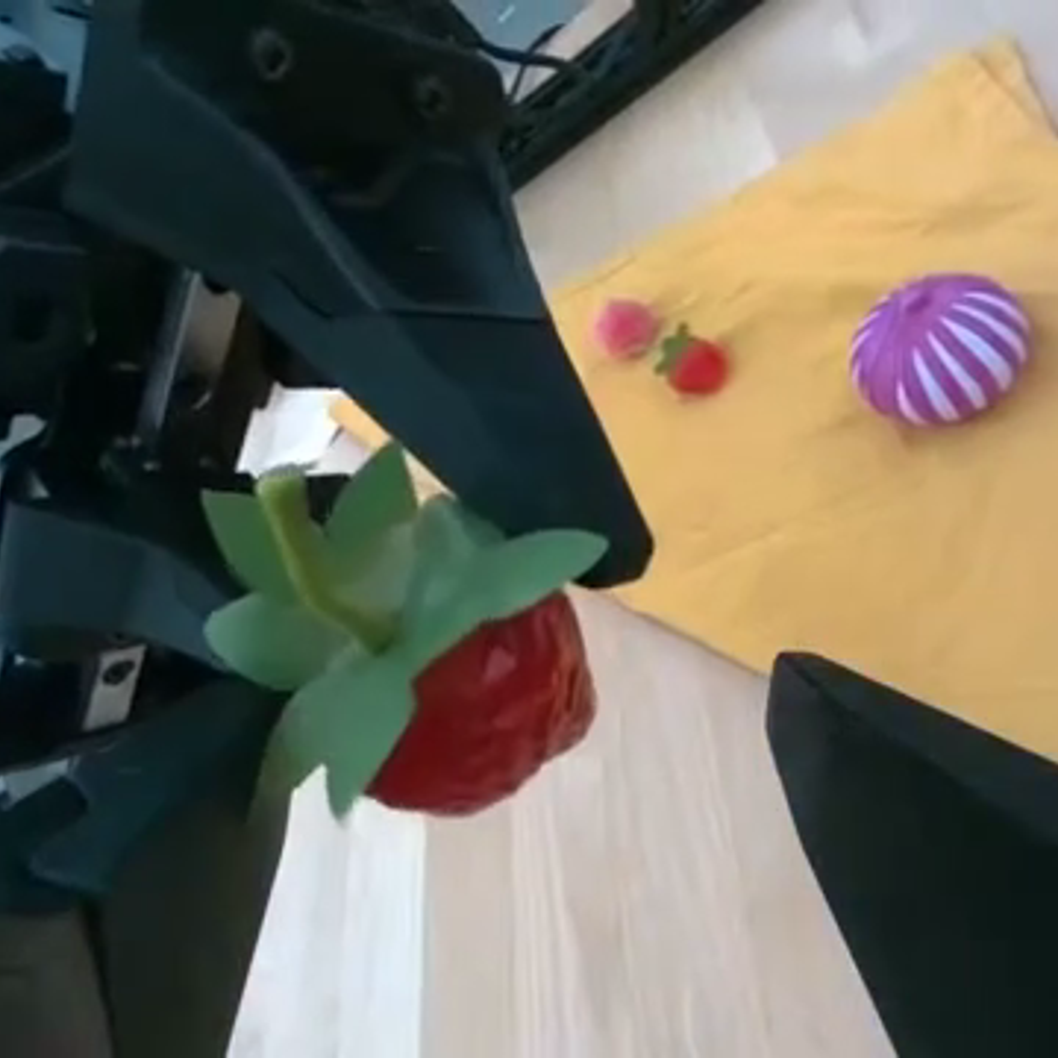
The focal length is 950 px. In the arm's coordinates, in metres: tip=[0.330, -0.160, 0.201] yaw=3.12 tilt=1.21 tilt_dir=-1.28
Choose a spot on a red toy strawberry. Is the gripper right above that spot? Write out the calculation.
Red toy strawberry: at (477, 683)
Going straight down, the gripper lands at: (541, 702)
Offset right in the picture: about 0.006 m, after correcting for the viewing angle (in raw pixels, the point is left of the landing spot)
Offset up in the picture: about -0.010 m
Picture right, in the arm's axes = (cos(yaw), sin(yaw)) = (cos(3.12), sin(3.12)) = (-1.000, 0.022)
Picture up, in the arm's axes = (-sin(yaw), cos(yaw)) = (-0.022, -1.000)
Move = offset right * picture right + offset up * picture up = 0.006 * (-1.000, 0.022) + (-0.010) * (-0.022, -1.000) = (-0.006, 0.010) m
New position = tip + move = (0.330, -0.160) + (-0.006, 0.010) = (0.324, -0.150) m
Length of the move = sqrt((-0.006)^2 + 0.010^2) = 0.012 m
Lined up (within 0.02 m)? 0.012 < 0.02, so yes
